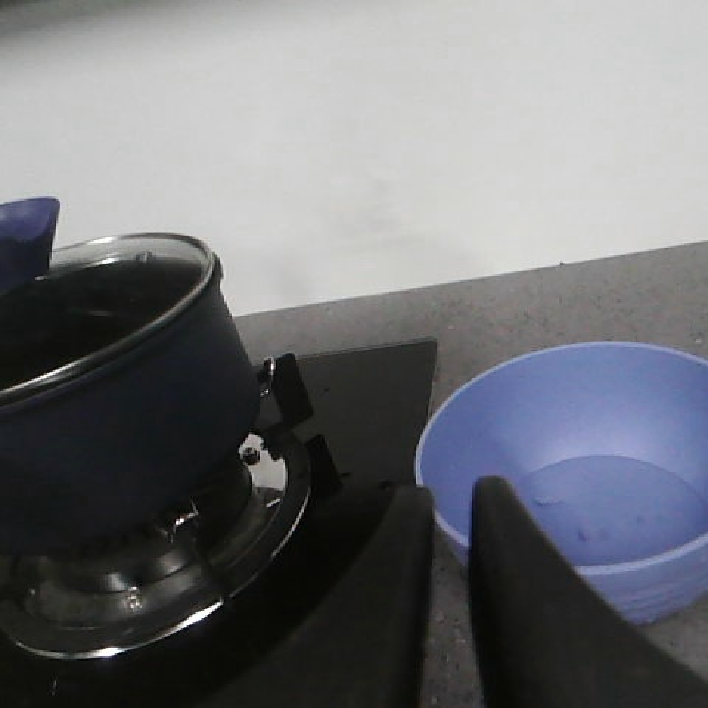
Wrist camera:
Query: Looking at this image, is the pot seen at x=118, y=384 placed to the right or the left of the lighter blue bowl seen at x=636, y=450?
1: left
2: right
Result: 1: left
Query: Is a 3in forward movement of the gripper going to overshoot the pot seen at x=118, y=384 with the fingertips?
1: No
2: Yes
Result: 1: No
